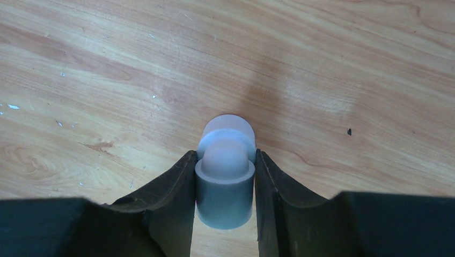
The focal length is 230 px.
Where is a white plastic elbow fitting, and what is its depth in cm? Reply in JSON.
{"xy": [225, 193], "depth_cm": 11.8}
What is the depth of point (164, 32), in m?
0.15
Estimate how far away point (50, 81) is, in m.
0.17
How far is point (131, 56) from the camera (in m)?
0.16
